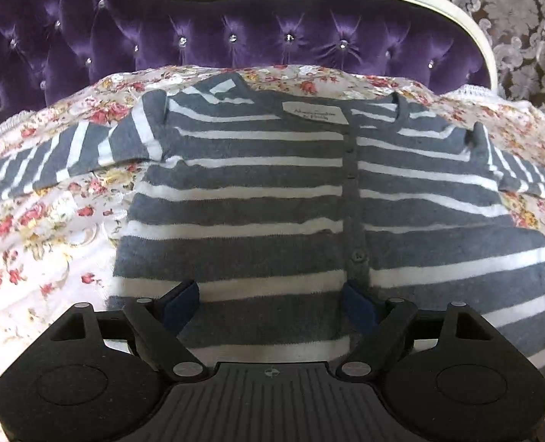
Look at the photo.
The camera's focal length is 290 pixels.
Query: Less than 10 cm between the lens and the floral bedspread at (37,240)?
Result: no
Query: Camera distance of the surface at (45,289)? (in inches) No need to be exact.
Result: 5
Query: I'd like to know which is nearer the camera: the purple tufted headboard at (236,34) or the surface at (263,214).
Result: surface at (263,214)
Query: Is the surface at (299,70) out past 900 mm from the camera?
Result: no
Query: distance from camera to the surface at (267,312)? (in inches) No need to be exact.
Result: 6
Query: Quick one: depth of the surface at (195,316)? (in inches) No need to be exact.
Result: 5
